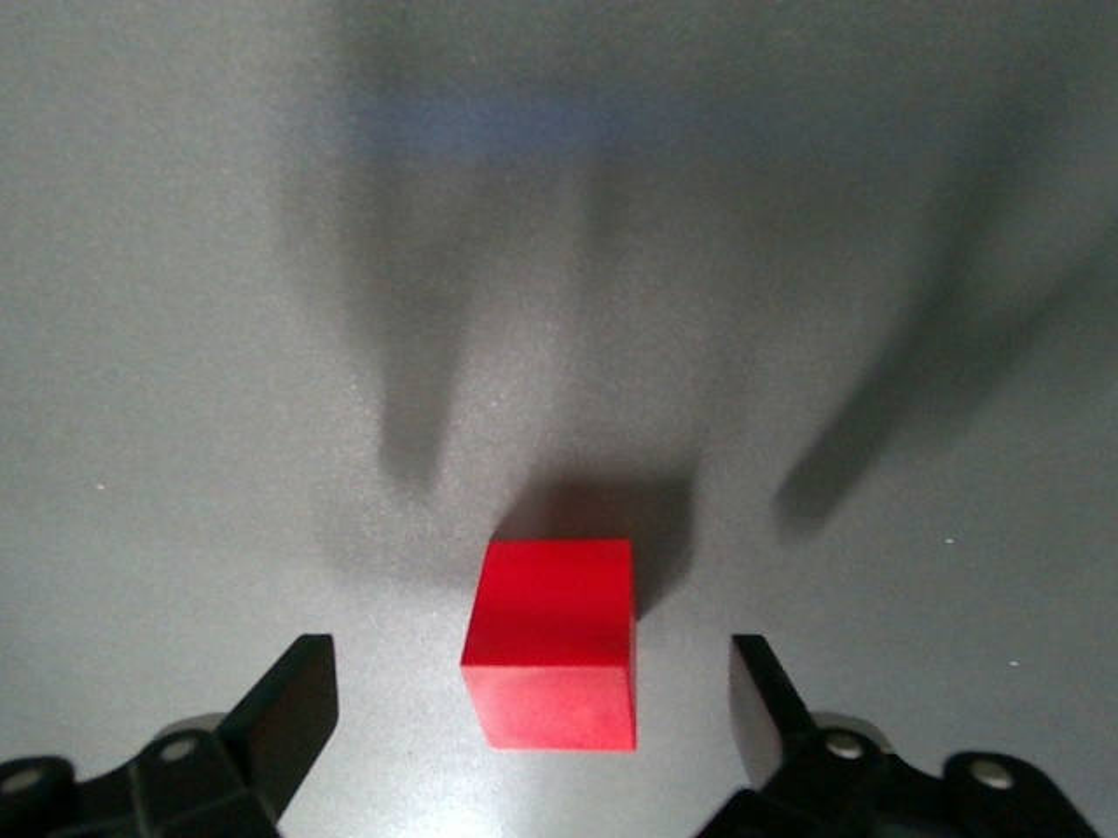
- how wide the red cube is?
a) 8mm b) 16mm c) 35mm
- c
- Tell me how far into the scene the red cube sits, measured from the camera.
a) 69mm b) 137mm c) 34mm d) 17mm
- b
